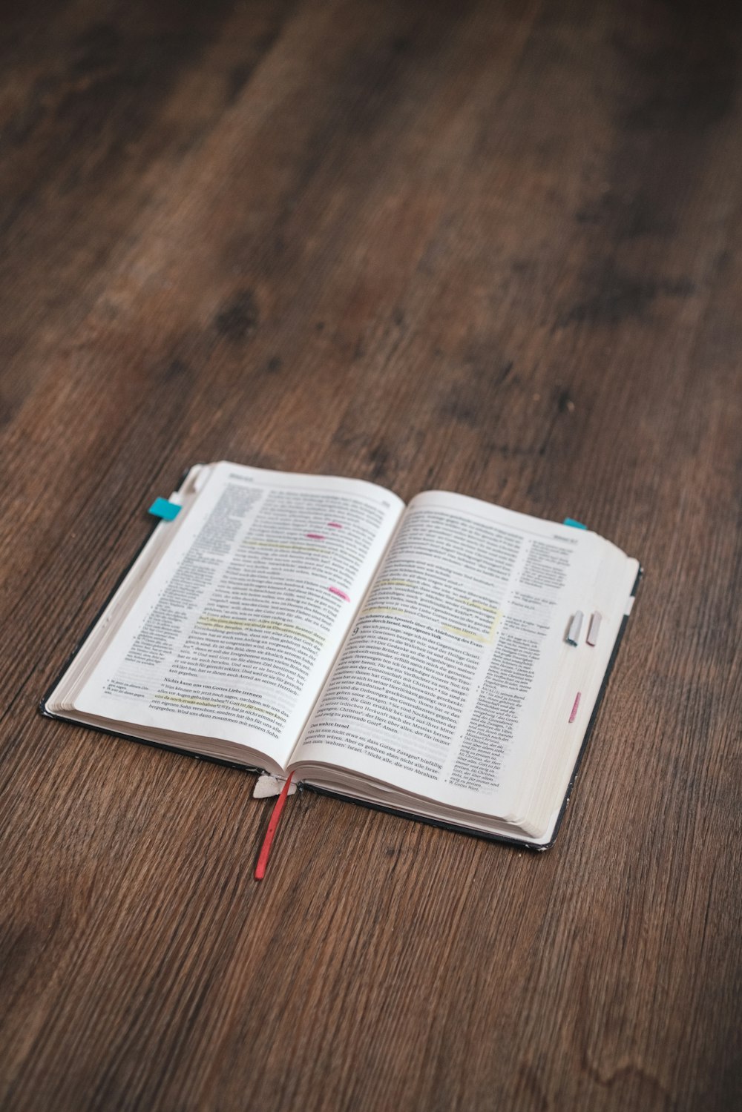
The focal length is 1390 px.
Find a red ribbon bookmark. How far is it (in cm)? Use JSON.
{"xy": [271, 831], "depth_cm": 65.4}
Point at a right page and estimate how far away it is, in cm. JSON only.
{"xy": [465, 658], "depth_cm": 69.6}
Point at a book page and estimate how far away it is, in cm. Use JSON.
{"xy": [246, 609], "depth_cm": 72.0}
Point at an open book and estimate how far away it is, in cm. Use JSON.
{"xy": [363, 645], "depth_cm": 69.5}
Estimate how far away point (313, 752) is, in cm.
65.2
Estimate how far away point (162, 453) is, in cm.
81.8
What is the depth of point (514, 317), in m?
0.902
